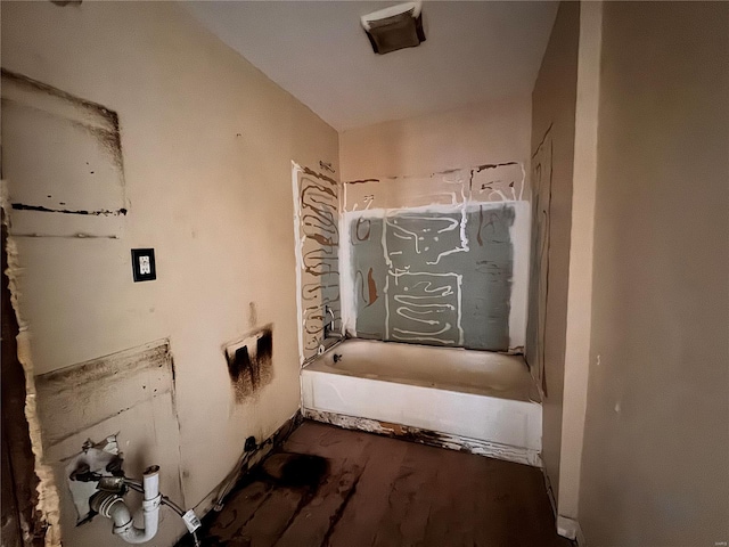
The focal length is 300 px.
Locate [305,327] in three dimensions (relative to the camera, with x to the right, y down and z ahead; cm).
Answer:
(-44, 40, 225)

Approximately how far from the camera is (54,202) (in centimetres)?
90

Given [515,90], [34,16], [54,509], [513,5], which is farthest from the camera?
[515,90]

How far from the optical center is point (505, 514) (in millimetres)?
1419

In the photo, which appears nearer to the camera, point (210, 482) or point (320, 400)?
point (210, 482)

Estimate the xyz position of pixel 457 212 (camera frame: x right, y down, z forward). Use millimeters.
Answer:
(749, -492, 2438)

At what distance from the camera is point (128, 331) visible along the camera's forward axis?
1095 millimetres

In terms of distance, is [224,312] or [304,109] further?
[304,109]

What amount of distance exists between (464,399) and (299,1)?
218 centimetres

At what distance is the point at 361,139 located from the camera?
8.73 feet

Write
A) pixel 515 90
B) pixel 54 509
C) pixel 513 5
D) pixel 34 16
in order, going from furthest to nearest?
pixel 515 90 → pixel 513 5 → pixel 34 16 → pixel 54 509

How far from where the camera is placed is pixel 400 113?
7.92 feet

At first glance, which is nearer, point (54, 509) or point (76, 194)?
point (54, 509)

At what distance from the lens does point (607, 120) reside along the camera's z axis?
3.33ft

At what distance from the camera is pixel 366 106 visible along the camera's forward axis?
228 centimetres

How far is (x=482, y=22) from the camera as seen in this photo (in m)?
1.44

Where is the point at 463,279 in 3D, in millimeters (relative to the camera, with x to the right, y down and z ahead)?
(808, 51, 2477)

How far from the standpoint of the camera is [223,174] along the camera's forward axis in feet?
4.93

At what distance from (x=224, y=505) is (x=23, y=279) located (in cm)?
134

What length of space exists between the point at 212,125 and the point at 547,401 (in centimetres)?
215

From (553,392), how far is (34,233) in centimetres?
205

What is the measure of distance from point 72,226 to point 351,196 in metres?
2.04

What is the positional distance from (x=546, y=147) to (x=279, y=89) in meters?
1.65
